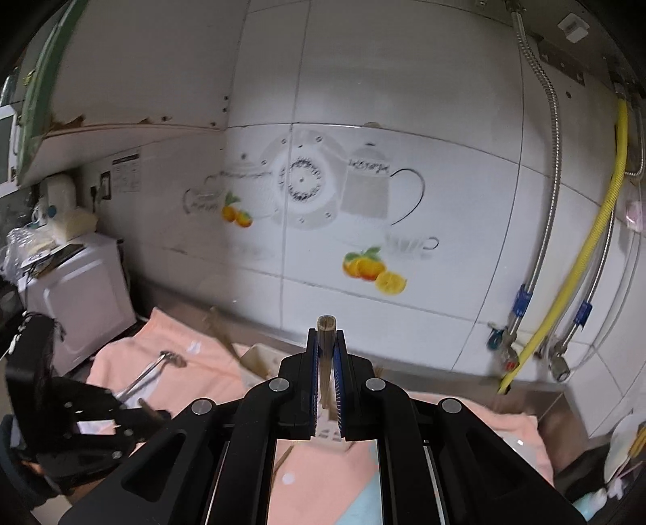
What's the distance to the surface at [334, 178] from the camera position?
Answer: ~32.8 cm
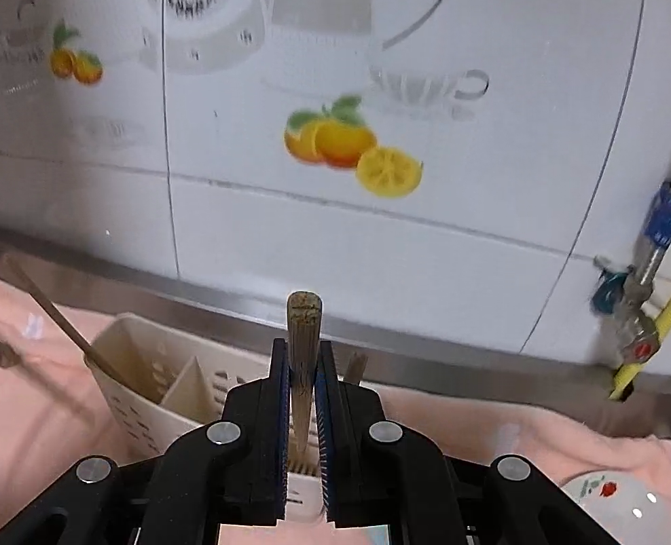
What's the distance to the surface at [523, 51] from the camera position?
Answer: ~21.7 cm
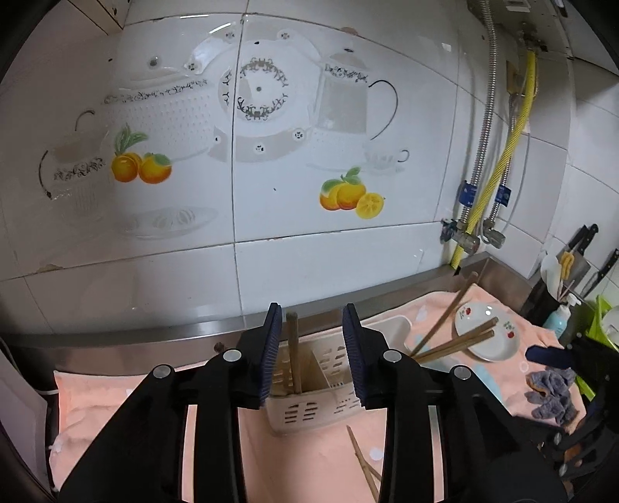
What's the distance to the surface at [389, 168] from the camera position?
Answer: ~29.1 cm
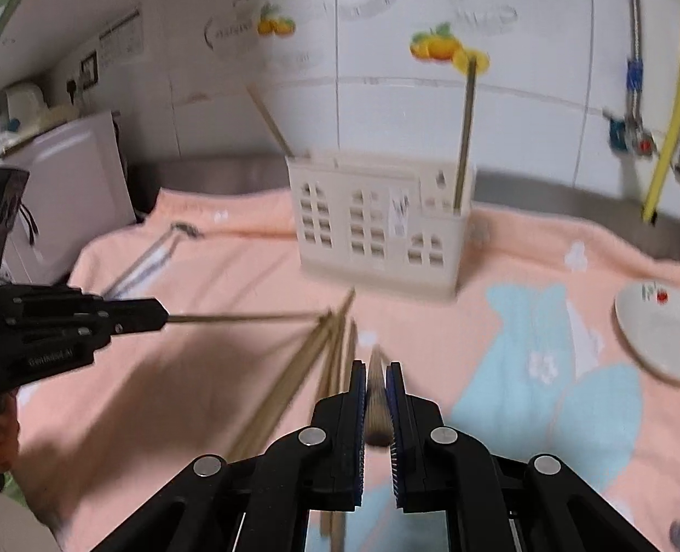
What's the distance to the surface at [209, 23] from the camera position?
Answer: ~40.2 cm
